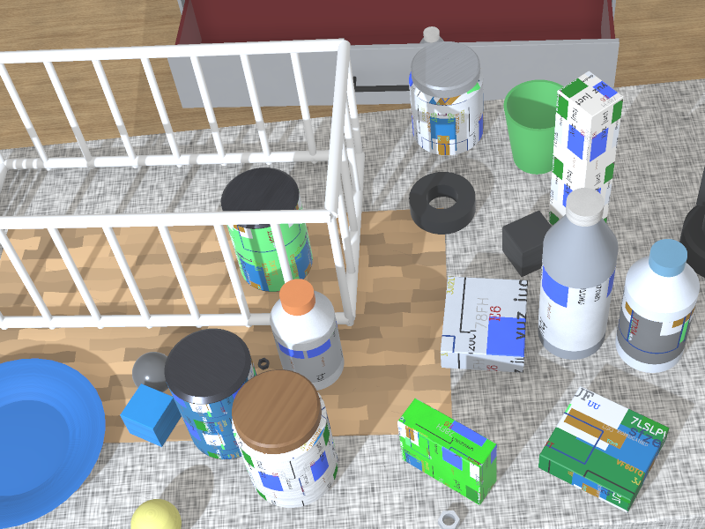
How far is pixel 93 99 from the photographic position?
251.0 centimetres

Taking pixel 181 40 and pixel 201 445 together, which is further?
pixel 181 40

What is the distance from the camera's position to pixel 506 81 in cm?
211.5

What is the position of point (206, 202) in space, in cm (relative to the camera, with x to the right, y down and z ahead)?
(-15.5, -6.6, 120.2)

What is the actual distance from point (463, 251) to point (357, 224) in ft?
0.362

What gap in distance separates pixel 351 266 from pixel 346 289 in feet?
0.202

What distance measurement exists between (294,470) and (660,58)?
5.770 ft

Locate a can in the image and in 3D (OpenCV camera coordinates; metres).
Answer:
[209, 386], at (-0.119, 0.101, 0.935)

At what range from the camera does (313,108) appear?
7.964 ft

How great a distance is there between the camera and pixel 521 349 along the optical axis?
3.350 ft

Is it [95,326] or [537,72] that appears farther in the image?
[537,72]

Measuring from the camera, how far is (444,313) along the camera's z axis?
1.053 m

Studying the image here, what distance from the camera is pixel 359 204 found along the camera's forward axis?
1163mm

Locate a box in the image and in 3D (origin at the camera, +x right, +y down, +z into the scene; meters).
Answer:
[485, 324], at (0.122, 0.056, 1.040)

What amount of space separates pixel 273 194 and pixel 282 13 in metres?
1.298

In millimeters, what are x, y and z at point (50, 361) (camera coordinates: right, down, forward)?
(-288, 93, 1077)

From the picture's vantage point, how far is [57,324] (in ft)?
3.645

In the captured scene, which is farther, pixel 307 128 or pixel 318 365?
pixel 307 128

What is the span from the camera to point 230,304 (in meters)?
1.118
